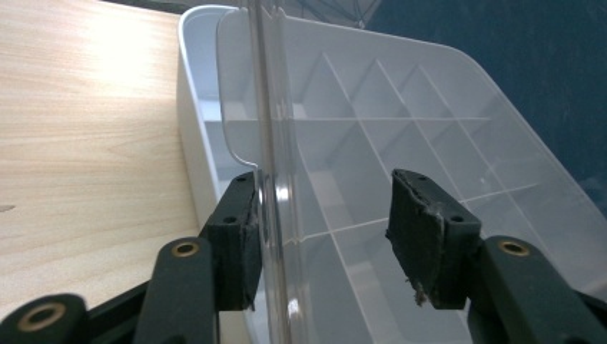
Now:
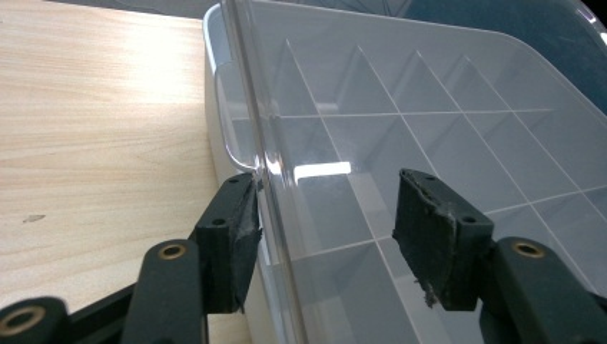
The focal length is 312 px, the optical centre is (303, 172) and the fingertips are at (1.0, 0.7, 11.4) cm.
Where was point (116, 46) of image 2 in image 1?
[84, 37]
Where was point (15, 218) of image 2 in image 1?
out of view
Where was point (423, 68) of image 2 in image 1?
[381, 76]
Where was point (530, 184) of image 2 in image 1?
[466, 184]
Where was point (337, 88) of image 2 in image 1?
[303, 91]
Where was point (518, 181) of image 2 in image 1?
[456, 181]
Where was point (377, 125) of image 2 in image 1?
[337, 128]
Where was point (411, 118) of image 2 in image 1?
[368, 123]
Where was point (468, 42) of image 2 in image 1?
[423, 54]
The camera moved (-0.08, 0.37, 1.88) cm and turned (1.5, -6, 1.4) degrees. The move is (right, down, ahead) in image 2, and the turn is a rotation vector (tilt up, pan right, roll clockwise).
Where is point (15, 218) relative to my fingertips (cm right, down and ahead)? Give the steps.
In image 1: out of view, so can't triangulate
Depth ≈ 16.0 cm
Right of the camera ≈ -15.0 cm
Down from the camera ≈ 2.4 cm
Offset = (right, down, depth) − fingertips = (-15.0, 2.4, 16.0) − (1.0, 0.7, 11.4) = (-16.0, 1.7, 4.6) cm
Is that point where the fingertips would close? no
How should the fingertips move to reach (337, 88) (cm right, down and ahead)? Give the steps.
In image 1: (303, 91)
Lens distortion: small
With the camera's turn undone = (303, 91) rotated by (-1.5, 6, -1.4) degrees = (334, 99)
Disparity in y = 99 − 88 = 11 px
Pixels from centre = 99 − 172 = -73 px
Depth = (focal length × move down − pixels from centre × move ahead) / disparity = (312 × 0.37 − (-73) × 1.88) / 11 = (115.44 − (-137.24)) / 11 = 252.68 / 11 = 23.0 cm
Right of the camera = (x − centre x) × depth / focal length = (337 − 303) × 23.0 / 312 = 2.5 cm
Down from the camera = (y − centre y) × depth / focal length = (88 − 172) × 23.0 / 312 = -6.2 cm
Offset = (right, down, depth) − fingertips = (2.5, -6.2, 23.0) − (1.0, 0.7, 11.4) = (1.5, -6.9, 11.6) cm
Is that point where the fingertips would close? no
